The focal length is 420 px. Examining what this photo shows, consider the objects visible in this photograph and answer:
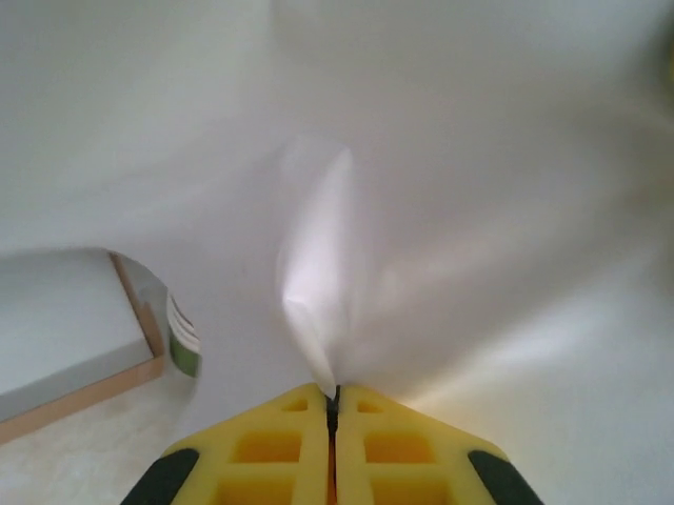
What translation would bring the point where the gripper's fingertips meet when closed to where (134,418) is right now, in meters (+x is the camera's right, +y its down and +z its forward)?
(-0.189, 0.122, 0.301)

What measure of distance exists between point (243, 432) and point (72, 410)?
387 millimetres

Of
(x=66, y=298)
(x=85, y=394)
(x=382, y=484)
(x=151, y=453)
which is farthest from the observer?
(x=66, y=298)

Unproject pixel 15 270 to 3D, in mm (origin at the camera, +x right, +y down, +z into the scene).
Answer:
(-324, 15, 422)

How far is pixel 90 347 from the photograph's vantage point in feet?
1.336

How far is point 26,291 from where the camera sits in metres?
0.415

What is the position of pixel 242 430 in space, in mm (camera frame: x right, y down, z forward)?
(-15, 30, 71)

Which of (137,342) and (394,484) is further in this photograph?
(137,342)

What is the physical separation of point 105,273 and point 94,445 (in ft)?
0.589

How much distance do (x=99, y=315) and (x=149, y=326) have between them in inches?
2.38

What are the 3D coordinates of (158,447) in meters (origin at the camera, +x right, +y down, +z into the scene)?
(-0.162, 0.181, 0.388)

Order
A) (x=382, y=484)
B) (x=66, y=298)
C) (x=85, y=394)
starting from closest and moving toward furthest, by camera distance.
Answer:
(x=382, y=484)
(x=85, y=394)
(x=66, y=298)

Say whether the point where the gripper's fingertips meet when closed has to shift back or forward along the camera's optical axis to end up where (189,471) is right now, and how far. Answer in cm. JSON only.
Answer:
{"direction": "back", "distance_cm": 3.5}

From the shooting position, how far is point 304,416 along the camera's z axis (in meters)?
0.076

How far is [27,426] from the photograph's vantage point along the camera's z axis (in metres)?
0.344

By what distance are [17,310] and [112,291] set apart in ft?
0.279

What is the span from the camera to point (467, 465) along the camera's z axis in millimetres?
61

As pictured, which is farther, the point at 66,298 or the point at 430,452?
the point at 66,298

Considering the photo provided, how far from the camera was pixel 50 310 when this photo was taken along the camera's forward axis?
413mm

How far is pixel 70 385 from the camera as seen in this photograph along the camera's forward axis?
0.383m

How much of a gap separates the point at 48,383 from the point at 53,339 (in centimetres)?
4.4

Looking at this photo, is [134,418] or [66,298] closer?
[134,418]

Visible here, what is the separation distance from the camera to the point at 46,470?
348 millimetres

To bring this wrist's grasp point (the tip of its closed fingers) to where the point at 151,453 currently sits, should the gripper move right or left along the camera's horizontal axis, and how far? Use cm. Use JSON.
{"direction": "left", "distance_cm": 16.7}

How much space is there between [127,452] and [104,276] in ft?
0.617

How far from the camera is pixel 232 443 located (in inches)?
2.64

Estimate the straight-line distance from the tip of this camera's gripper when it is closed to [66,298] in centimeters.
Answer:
43.1
